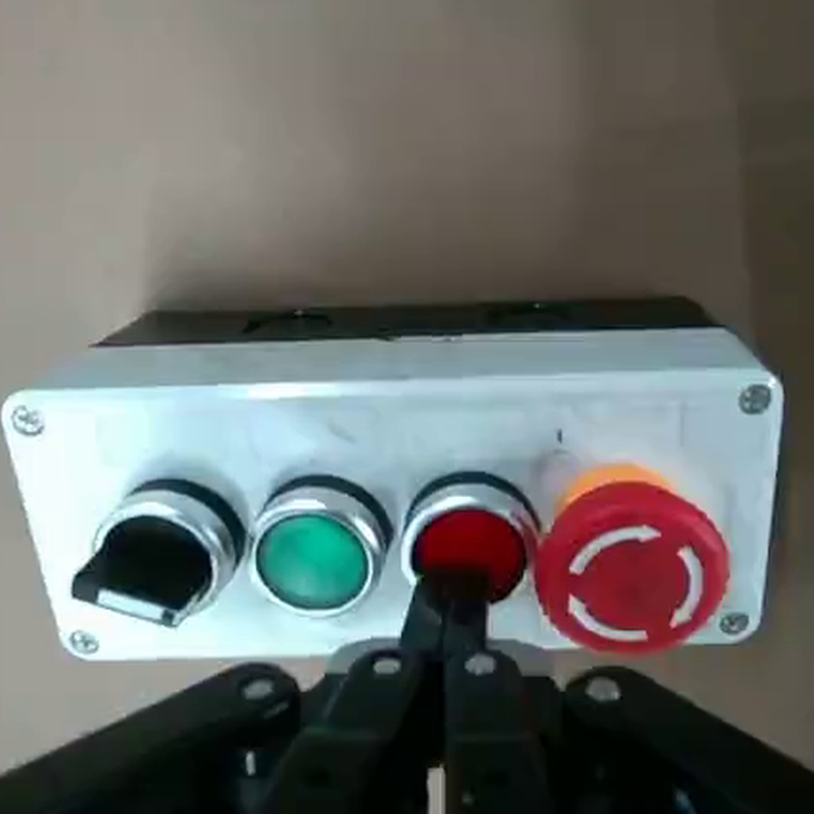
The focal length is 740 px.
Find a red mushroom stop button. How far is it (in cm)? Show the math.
Pixel: (631, 562)
Edges: (534, 564), (728, 564)
Size in the image = 728 - 534 = 194 px
Physical size ≈ 3.9 cm
Depth = focal length · physical size / size in the image = 740 · 3.9 / 194 = 14.9 cm
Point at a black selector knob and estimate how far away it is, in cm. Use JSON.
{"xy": [157, 558], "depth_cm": 15.4}
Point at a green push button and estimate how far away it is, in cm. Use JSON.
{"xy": [321, 558], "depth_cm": 15.8}
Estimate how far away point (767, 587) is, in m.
0.250
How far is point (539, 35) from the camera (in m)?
0.195
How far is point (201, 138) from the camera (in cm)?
20.3
